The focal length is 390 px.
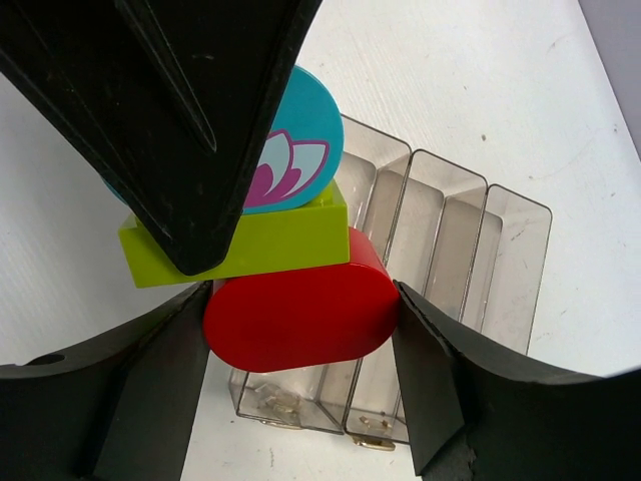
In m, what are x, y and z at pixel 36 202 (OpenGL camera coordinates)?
(-0.206, 0.032, -0.282)

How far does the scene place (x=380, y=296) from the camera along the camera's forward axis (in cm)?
12.5

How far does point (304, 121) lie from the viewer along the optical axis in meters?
0.098

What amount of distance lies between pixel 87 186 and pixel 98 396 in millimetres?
271

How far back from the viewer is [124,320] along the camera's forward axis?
29.6 cm

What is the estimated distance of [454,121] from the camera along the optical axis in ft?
1.329

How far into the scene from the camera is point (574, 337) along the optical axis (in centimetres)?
44.3

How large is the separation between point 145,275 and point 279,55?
0.070m

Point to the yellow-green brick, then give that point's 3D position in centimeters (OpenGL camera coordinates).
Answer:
(240,246), at (-2.2, 0.0, -11.0)

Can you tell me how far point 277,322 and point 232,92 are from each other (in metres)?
0.071

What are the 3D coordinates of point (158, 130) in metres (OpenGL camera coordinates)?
(-0.034, 0.025, -0.083)

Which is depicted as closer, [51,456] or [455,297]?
[51,456]

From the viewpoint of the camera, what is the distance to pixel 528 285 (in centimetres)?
36.3

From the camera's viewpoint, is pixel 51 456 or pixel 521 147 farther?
pixel 521 147

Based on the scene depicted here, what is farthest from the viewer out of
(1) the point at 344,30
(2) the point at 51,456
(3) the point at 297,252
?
(1) the point at 344,30

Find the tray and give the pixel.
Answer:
[451,239]

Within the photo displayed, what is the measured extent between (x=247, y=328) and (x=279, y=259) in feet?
0.089

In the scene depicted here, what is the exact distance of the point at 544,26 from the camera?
0.455 m

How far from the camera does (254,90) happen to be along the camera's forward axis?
0.266 ft
